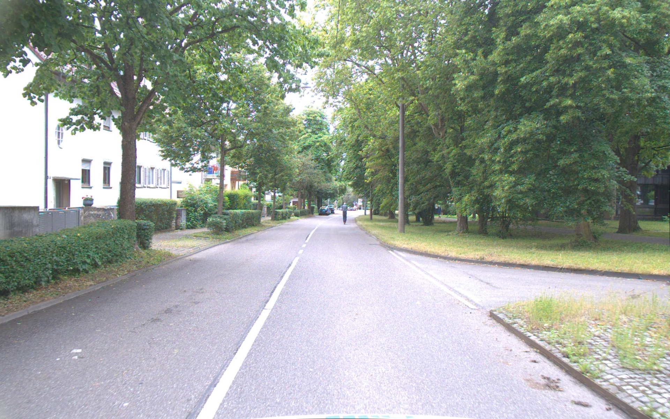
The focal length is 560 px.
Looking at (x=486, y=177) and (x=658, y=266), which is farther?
(x=486, y=177)

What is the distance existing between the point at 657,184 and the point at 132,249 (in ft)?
144

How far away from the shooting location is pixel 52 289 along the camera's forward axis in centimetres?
943

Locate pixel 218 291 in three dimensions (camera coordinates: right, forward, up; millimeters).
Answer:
(-2215, 10216, -1467)

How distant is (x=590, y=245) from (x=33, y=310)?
1797 cm

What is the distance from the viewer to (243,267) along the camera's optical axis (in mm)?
14188

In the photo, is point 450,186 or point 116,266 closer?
point 116,266

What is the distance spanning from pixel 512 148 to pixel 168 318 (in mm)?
14737

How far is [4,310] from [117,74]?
7911 mm

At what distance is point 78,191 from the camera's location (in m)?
26.0

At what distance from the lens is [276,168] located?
134ft

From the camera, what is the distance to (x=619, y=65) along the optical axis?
16709 millimetres

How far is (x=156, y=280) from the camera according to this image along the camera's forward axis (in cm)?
1169

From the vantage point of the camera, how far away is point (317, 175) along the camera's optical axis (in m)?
78.6

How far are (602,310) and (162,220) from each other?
82.1ft

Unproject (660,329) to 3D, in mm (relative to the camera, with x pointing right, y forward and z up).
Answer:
(3639, 6403, -1329)

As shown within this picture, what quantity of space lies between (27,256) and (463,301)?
677cm

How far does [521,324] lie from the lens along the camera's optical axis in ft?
23.7

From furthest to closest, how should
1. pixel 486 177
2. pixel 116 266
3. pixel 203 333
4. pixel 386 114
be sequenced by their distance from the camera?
1. pixel 386 114
2. pixel 486 177
3. pixel 116 266
4. pixel 203 333

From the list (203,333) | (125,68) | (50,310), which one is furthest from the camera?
(125,68)

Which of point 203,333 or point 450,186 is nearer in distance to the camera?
point 203,333

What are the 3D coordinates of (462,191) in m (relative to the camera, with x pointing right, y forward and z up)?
(6.04, 27.84, 0.69)

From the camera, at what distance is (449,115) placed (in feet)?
84.5
